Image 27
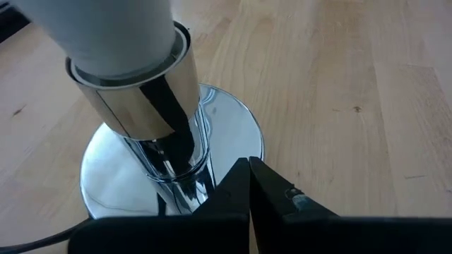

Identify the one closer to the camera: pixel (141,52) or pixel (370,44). Pixel (141,52).
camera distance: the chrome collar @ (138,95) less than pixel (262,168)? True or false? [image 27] True.
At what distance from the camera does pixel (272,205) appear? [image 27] 6.7 cm.
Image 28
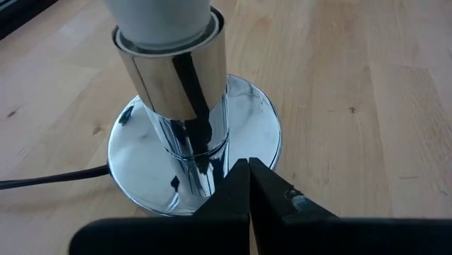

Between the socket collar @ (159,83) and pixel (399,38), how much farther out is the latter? 15.2 cm.
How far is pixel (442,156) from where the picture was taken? 15.2 cm.
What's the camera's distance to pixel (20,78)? 21.4 cm.
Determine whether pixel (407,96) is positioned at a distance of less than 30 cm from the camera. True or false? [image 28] True.
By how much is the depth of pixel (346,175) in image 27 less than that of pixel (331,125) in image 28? 2.3 cm.
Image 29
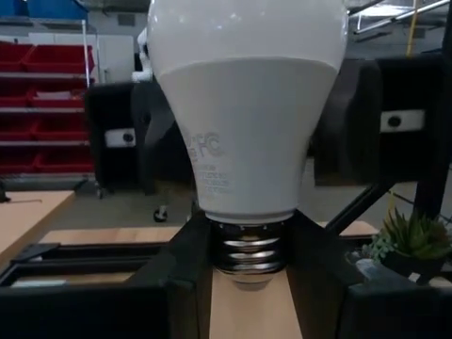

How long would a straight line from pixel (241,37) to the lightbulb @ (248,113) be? 1.9 cm.
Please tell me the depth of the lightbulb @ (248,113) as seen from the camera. 8.1 cm.
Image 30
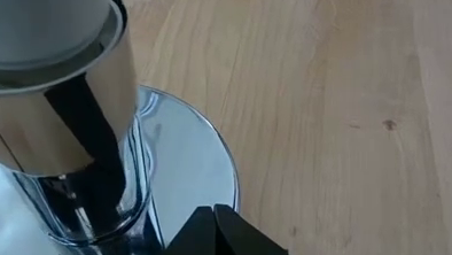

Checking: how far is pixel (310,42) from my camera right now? 20.6 cm.
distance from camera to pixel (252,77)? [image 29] 7.7 cm.
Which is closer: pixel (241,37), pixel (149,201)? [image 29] Pixel (241,37).
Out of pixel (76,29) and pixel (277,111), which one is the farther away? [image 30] Pixel (277,111).
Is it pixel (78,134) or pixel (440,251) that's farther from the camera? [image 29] Pixel (78,134).
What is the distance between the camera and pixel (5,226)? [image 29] 65.4 cm.
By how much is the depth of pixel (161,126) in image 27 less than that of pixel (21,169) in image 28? 7.7 cm.
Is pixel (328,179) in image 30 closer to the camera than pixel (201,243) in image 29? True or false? False.
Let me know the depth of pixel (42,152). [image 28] 16.9 cm.
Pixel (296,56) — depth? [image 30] 20.0 cm.
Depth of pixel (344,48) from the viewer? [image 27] 21.6 cm.
